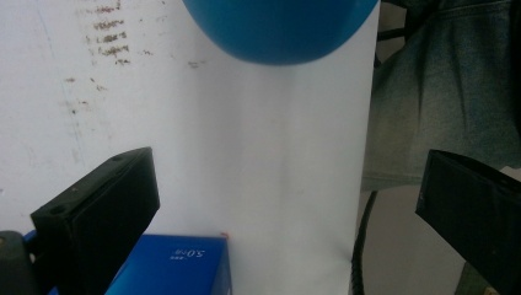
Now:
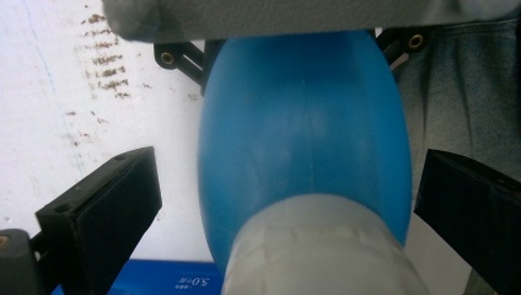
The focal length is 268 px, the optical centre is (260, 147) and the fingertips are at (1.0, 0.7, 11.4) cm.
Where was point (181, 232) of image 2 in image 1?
[176, 205]
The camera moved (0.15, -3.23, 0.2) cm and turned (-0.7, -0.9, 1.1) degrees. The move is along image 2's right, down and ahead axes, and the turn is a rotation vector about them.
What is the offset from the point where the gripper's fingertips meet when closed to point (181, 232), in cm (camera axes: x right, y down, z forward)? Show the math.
Same point in image 1: (176, 205)
Lens distortion: small
Corrected for the turn = (176, 205) rotated by (0.7, 0.9, -1.1) degrees = (182, 203)
Shift in y = 203 − 232 = -29 px
Pixels from centre = 203 − 147 = 56 px
Depth = (focal length × move down − pixels from centre × move ahead) / shift = (268 × (-3.23) − 56 × 0.2) / (-29) = (-865.64 − 11.2) / (-29) = -876.84 / (-29) = 30.2 cm
Right of the camera ≈ -9.0 cm
Down from the camera ≈ 9.7 cm
Offset = (right, down, depth) − fingertips = (-9.0, 9.7, 30.2) − (1.0, 0.7, 11.4) = (-10.0, 9.0, 18.8) cm
Between the fingers? no
